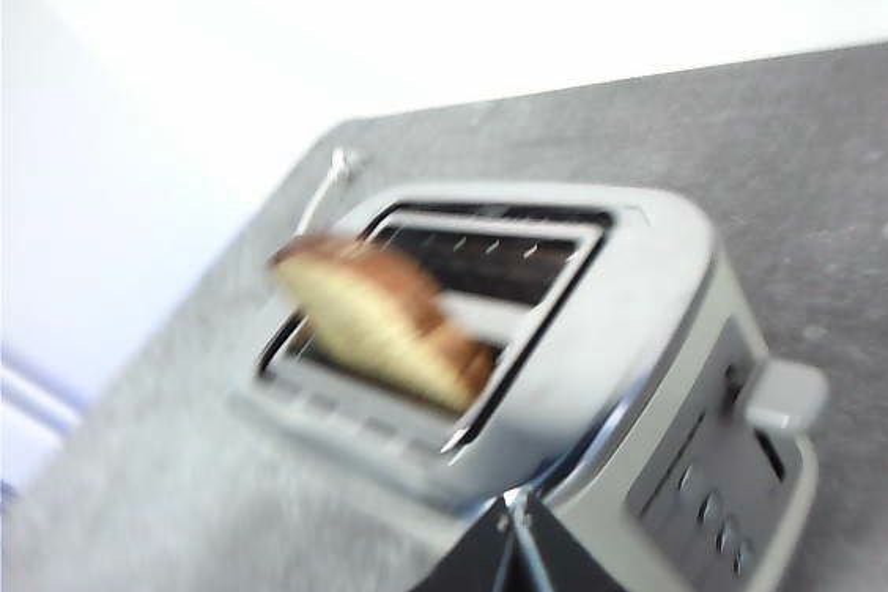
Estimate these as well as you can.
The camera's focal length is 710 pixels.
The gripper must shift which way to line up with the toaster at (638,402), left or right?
right
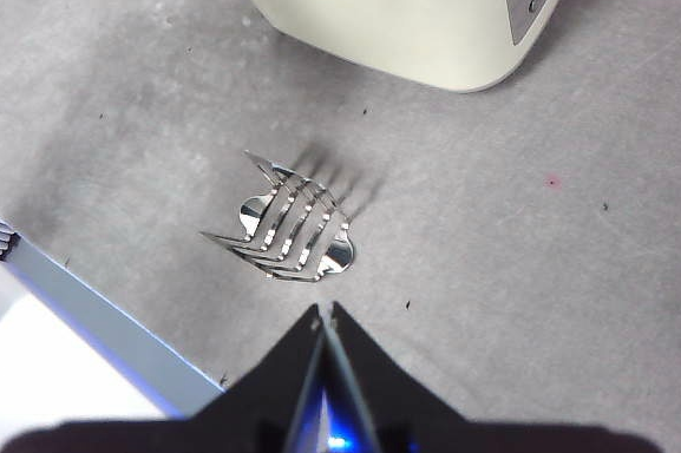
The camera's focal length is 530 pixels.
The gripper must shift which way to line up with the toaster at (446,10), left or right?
right
